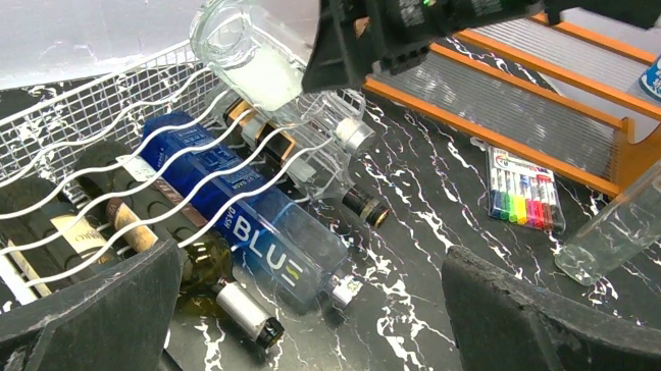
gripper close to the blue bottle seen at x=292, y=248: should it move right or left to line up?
left

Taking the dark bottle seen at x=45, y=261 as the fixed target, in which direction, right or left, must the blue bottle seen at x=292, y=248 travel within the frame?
left

